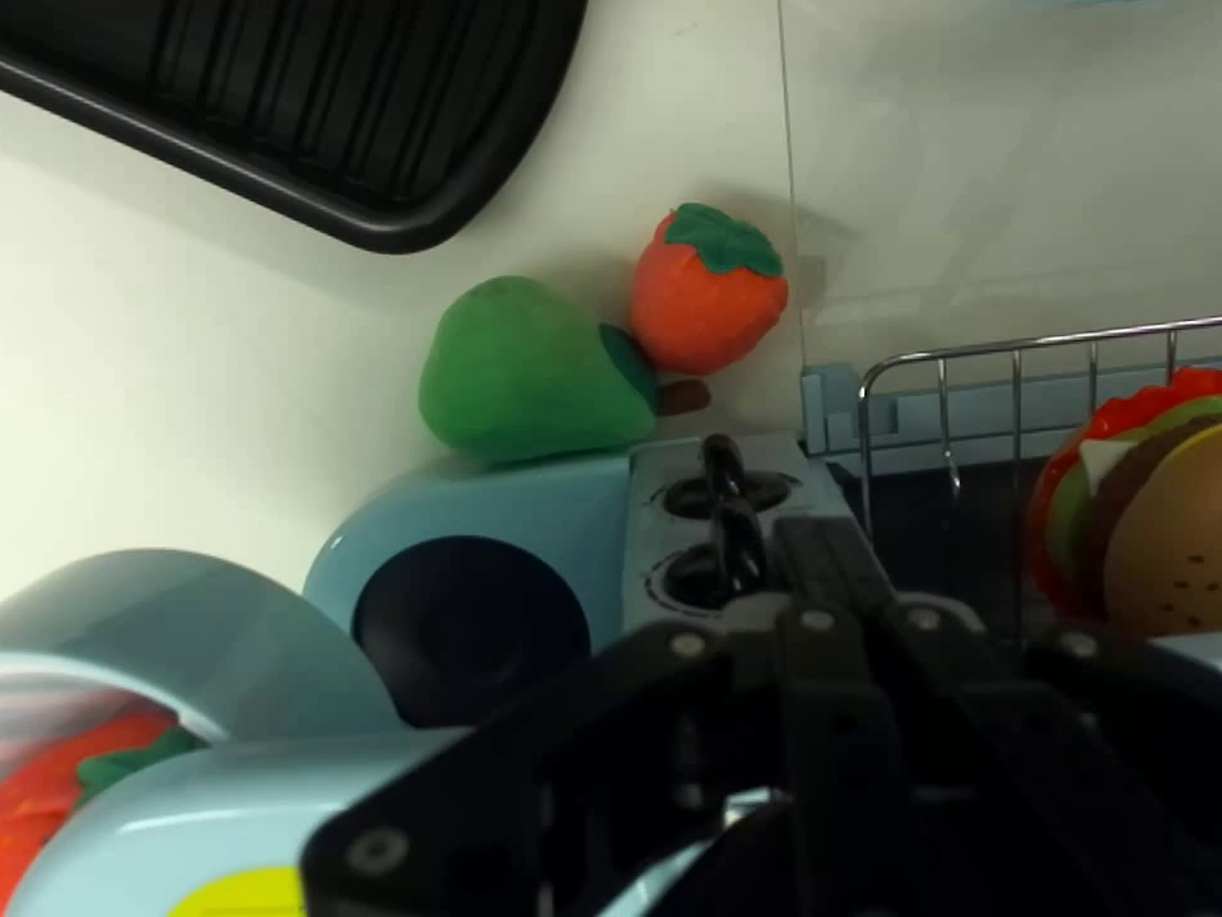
In a horizontally flipped copy of this image, which side of the sharper hamburger would the plush strawberry at 710,284 be on, left or right?
Answer:
right
If the picture were rotated 270 degrees clockwise, would the sharper hamburger appear below or above the green toy fruit at 535,383?
Answer:
above
